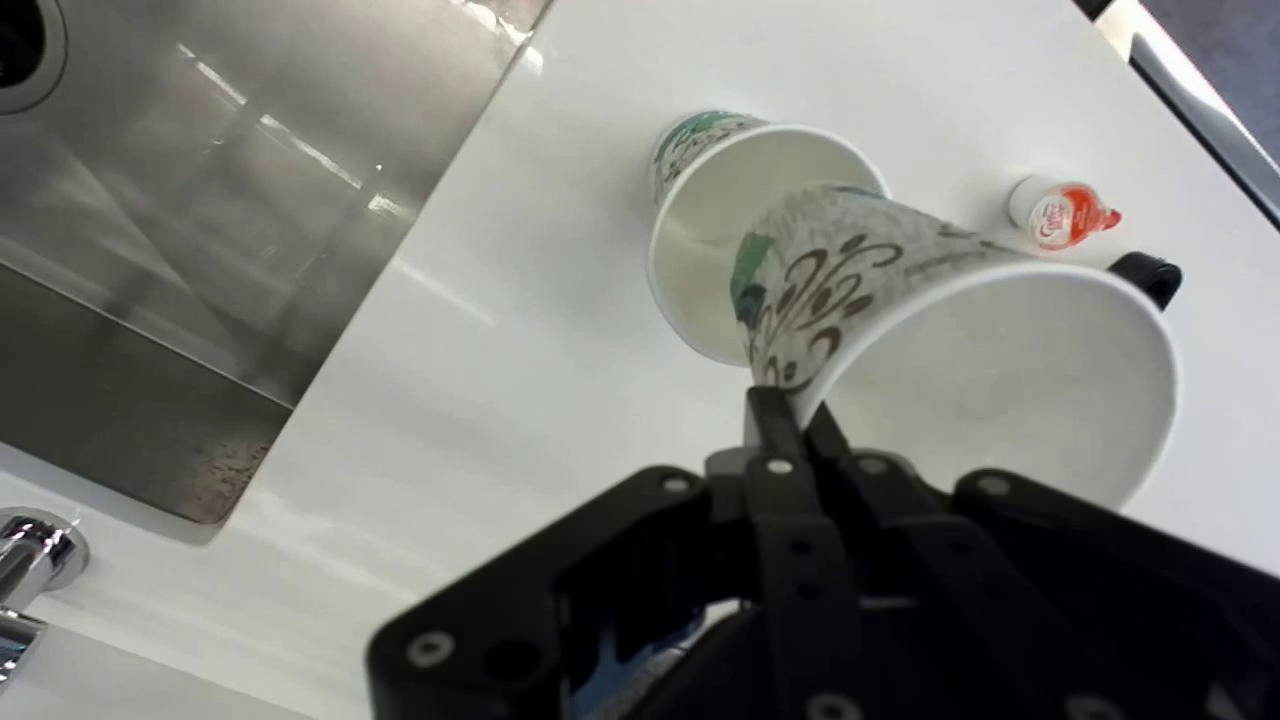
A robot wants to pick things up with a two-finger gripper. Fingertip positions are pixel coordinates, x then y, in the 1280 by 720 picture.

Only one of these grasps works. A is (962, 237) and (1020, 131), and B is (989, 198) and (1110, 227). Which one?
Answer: B

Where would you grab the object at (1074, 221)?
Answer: [[1017, 259], [1079, 158]]

